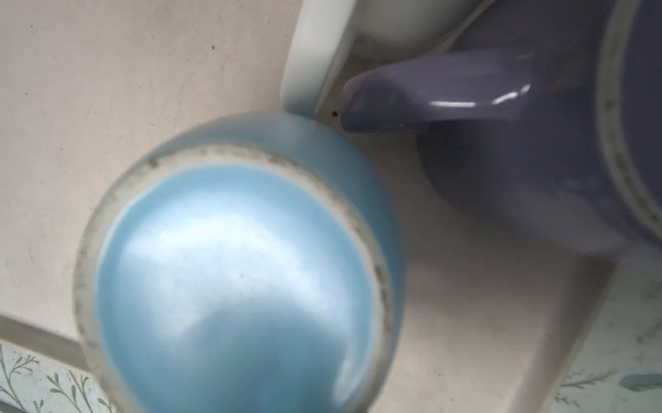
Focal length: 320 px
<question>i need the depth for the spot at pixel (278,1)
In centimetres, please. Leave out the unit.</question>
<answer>14.4</answer>
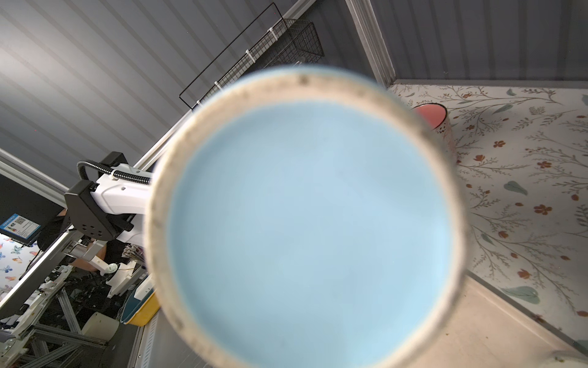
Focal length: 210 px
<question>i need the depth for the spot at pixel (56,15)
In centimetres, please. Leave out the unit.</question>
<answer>46.7</answer>
